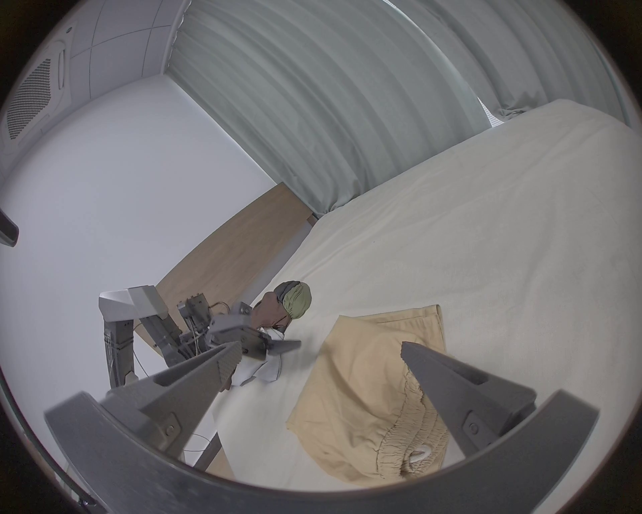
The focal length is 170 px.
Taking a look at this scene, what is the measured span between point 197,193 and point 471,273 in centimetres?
143.1

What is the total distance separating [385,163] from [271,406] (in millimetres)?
1292

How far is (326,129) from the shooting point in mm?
985

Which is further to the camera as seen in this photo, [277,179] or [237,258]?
[277,179]

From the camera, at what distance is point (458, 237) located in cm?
30.6

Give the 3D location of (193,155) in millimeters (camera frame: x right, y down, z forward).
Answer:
(-981, -789, 1027)

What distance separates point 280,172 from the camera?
1367 mm

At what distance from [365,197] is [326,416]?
1.10 metres

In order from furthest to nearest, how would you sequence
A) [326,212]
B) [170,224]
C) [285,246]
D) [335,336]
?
1. [326,212]
2. [285,246]
3. [170,224]
4. [335,336]

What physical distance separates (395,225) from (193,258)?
1.06 meters

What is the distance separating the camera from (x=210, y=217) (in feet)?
3.39

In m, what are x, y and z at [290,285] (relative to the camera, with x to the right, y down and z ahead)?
(-0.119, 0.109, 0.680)

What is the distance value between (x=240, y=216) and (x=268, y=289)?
0.58 meters

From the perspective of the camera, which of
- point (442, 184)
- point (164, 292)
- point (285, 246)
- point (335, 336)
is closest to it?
point (335, 336)

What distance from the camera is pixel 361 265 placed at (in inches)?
20.20

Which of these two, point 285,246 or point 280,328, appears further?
point 285,246

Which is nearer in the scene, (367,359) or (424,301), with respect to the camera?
(367,359)

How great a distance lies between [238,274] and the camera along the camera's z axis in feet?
3.35

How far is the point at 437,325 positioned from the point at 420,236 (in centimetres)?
26.0

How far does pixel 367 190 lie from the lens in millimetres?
1198

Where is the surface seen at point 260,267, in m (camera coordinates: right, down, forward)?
(-0.396, 0.064, 1.122)

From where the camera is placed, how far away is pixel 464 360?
0.16m

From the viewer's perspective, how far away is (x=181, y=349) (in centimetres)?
25.7
